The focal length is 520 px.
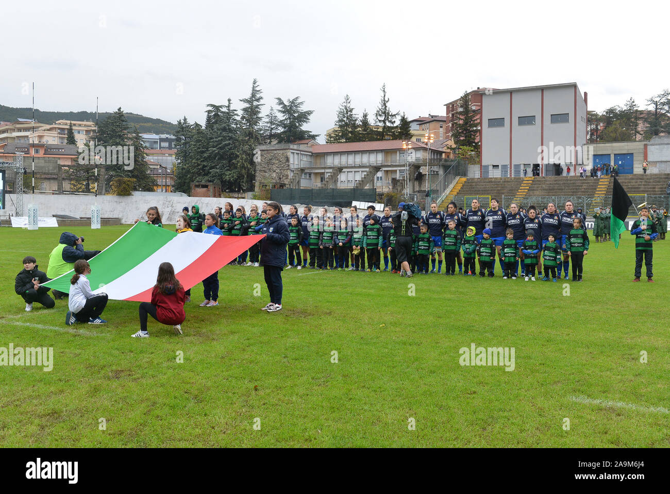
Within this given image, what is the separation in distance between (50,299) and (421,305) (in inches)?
288

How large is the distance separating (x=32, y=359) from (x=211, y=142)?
66.2 m

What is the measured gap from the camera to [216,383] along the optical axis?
583 centimetres

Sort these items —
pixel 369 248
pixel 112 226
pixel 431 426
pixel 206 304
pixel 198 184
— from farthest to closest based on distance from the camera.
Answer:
pixel 198 184, pixel 112 226, pixel 369 248, pixel 206 304, pixel 431 426

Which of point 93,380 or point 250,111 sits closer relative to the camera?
point 93,380

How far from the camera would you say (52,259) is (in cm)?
1034

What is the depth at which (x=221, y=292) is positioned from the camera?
39.7 feet

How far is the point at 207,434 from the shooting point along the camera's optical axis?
4.52 metres

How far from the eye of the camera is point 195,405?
5184mm

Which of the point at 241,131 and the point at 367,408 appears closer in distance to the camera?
the point at 367,408

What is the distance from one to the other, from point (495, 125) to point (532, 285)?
157 feet

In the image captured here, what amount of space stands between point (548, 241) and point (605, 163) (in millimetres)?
46290

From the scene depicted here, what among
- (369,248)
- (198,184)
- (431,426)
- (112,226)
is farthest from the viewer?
(198,184)

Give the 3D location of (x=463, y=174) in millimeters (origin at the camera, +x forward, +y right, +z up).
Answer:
(55469, 13781, 7819)

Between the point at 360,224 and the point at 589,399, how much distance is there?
1143cm

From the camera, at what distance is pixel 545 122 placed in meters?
54.8

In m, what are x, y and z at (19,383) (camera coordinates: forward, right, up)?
(5.84, -3.57, -1.55)

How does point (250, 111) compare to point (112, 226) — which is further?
point (250, 111)

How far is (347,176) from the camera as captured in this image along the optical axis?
7381cm

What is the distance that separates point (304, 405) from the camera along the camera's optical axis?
17.0ft

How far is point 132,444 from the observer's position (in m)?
4.35

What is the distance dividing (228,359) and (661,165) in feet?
187

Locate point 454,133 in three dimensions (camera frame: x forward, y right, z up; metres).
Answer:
(79.38, 18.45, 17.46)
